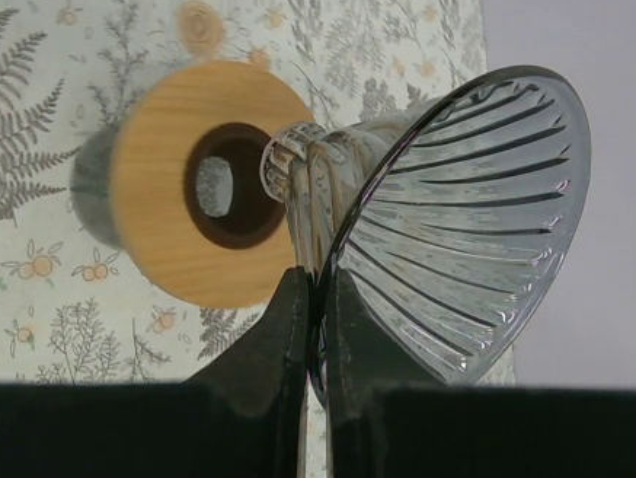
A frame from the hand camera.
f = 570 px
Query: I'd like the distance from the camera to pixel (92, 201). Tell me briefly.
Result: Close to 371 mm.
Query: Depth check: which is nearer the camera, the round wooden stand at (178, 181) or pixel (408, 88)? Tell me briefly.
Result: The round wooden stand at (178, 181), I think.
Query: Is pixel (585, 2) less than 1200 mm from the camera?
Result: Yes
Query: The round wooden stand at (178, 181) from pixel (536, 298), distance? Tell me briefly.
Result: Looks like 156 mm.
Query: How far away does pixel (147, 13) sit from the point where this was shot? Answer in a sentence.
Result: Its depth is about 385 mm.
